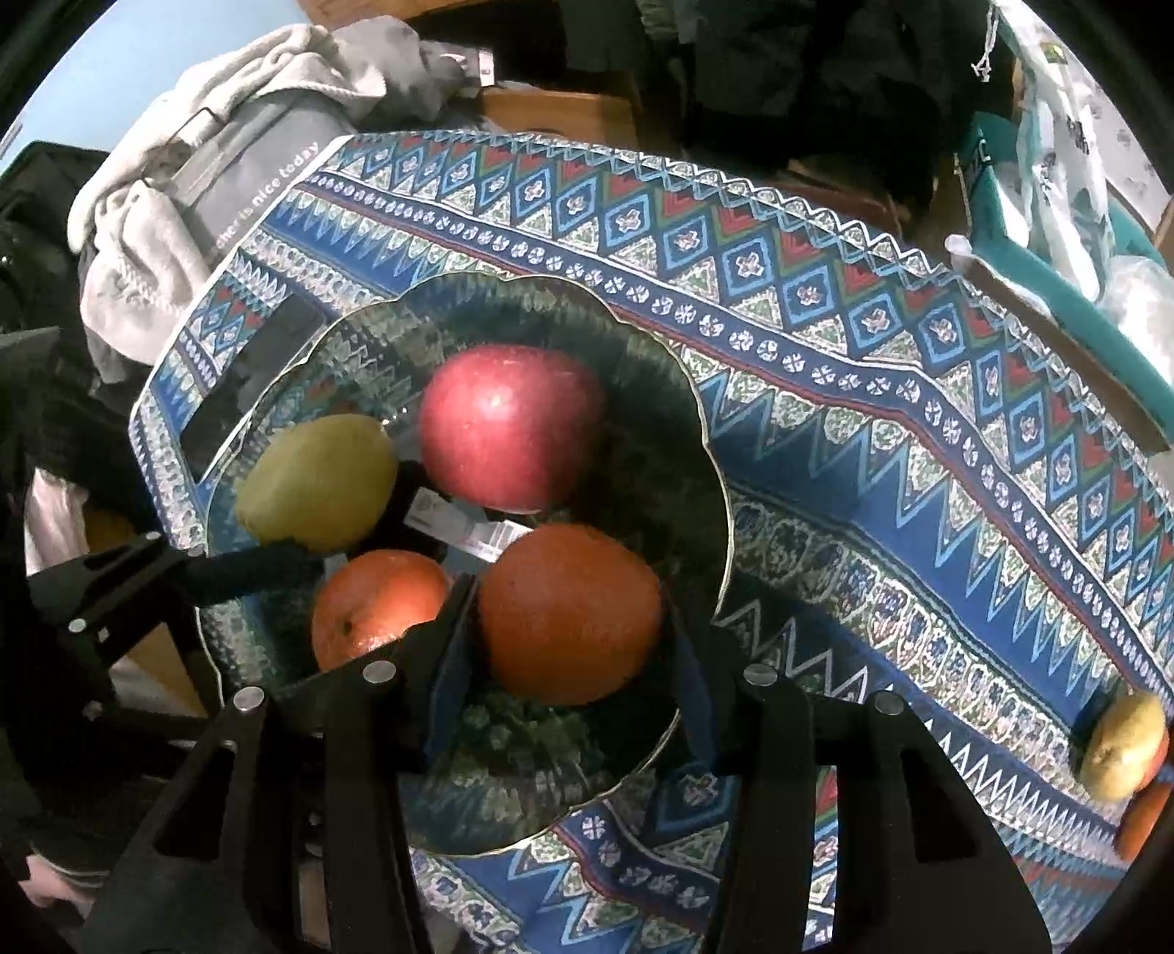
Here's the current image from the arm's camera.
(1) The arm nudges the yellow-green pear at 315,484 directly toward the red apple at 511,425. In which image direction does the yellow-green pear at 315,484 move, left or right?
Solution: right
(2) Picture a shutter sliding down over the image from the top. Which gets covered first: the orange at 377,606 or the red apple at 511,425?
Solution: the red apple
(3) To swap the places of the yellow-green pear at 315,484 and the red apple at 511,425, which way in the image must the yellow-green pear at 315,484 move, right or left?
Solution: right
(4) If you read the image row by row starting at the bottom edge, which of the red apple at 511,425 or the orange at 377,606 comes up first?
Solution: the orange
